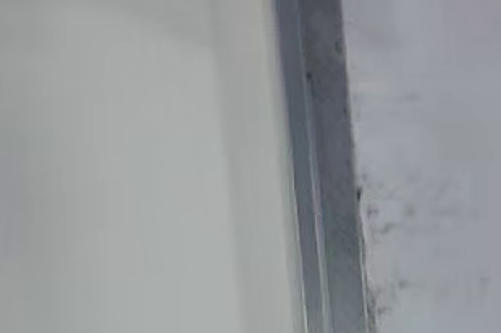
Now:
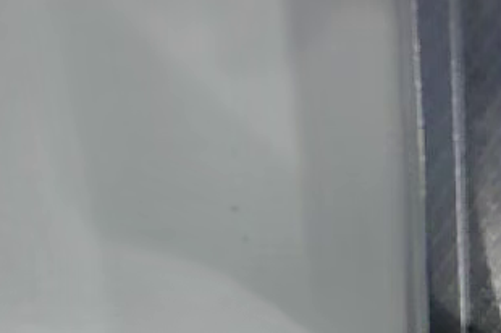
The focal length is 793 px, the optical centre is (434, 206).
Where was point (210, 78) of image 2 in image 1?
out of view
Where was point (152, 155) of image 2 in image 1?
out of view
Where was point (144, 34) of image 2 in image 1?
out of view
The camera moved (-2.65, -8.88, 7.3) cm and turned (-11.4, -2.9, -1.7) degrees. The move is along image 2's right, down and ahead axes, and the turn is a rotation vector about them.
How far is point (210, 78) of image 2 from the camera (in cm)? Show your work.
In image 1: out of view, so can't triangulate
Depth by eye: about 10.8 cm
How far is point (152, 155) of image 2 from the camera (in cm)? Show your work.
In image 1: out of view, so can't triangulate
Depth by eye: about 11.0 cm
